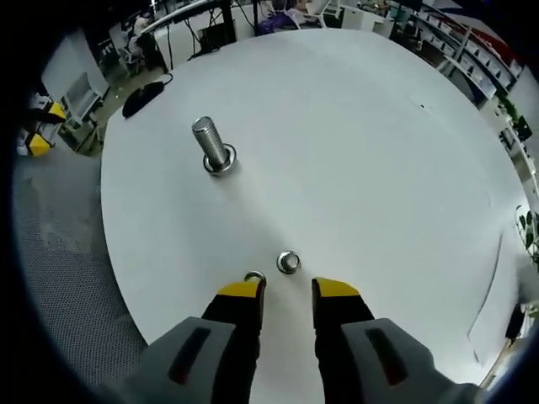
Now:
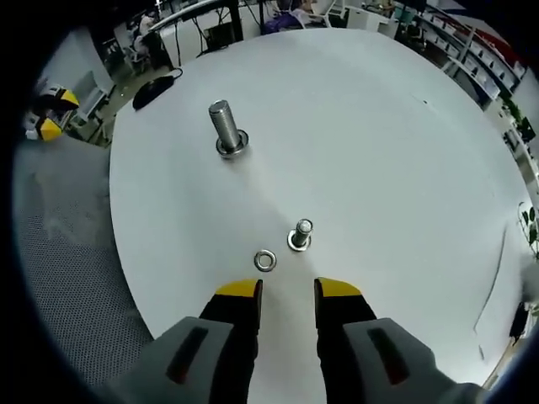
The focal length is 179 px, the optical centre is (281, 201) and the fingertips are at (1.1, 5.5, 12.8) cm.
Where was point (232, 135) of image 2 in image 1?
[218, 152]
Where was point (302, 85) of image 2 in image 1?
[295, 90]
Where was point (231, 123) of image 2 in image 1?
[216, 140]
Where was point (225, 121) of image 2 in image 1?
[210, 139]
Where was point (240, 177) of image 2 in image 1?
[230, 193]
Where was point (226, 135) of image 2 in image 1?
[212, 153]
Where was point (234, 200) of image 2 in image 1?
[224, 219]
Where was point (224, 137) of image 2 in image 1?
[211, 154]
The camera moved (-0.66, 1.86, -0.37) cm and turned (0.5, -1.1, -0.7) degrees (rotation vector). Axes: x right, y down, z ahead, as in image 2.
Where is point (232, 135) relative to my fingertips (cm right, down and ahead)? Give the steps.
In image 1: (218, 152)
Lens distortion: too large to triangulate
Depth by eye: about 16.1 cm
Right of the camera: about -4.8 cm
Down from the camera: about -6.4 cm
From the fingertips = (right, down, depth) - fingertips = (-4.8, -6.4, 16.1) - (1.1, 5.5, 12.8) = (-5.9, -11.9, 3.3) cm
Between the fingers? no
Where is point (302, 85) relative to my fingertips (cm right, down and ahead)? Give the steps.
In image 1: (295, 90)
Lens distortion: too large to triangulate
Depth by eye: about 23.9 cm
Right of the camera: about 3.4 cm
Down from the camera: about -18.5 cm
From the fingertips = (right, down, depth) - fingertips = (3.4, -18.5, 23.9) - (1.1, 5.5, 12.8) = (2.3, -24.0, 11.1) cm
Between the fingers? no
